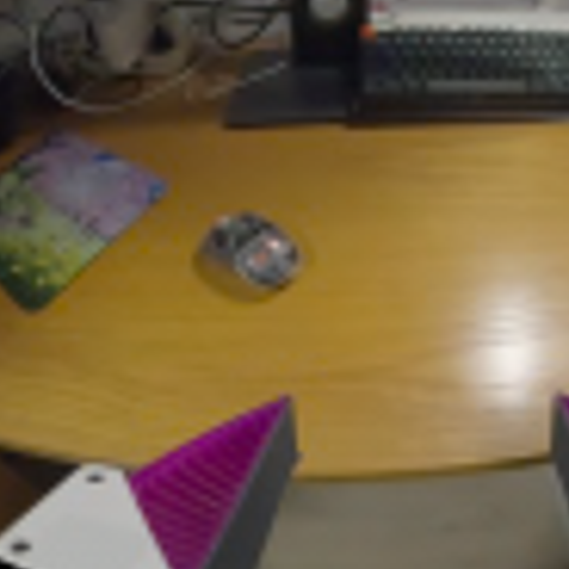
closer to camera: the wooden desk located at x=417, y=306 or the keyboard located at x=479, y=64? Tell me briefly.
The wooden desk, I think.

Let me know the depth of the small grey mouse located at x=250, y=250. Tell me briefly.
47.8 centimetres.

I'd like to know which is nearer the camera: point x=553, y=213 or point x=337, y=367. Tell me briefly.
It's point x=337, y=367.

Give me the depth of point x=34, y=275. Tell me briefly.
That's 52.7 centimetres.

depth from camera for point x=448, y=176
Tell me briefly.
Roughly 54.3 centimetres from the viewpoint.

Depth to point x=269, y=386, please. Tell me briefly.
42.0 centimetres or so.

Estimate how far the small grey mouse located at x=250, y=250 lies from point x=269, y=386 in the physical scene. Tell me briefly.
Around 12.4 centimetres, point to point.

